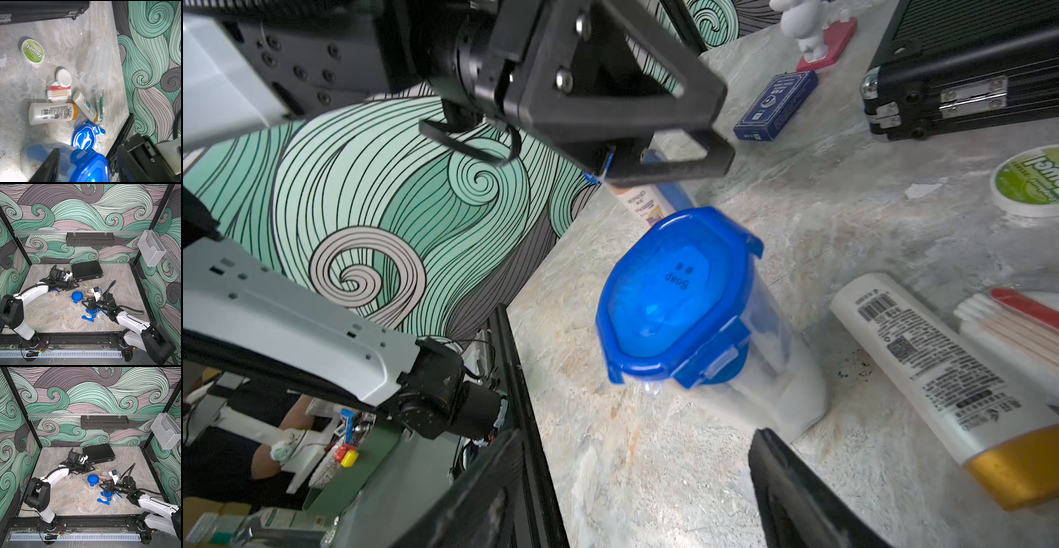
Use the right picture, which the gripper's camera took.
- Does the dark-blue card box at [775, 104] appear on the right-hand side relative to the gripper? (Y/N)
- Y.
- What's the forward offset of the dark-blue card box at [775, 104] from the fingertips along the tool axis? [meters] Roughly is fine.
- Along where the gripper points, the separation between its tips and the dark-blue card box at [775, 104] is 0.37 m.
